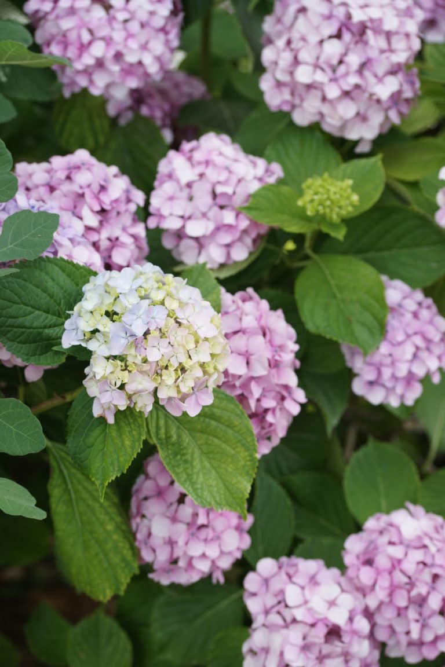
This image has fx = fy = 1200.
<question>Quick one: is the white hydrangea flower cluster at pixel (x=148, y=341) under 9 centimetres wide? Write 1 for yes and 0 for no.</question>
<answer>0</answer>
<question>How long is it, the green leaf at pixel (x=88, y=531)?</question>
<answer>14.5 centimetres</answer>
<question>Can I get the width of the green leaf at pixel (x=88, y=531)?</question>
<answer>6.7 centimetres</answer>
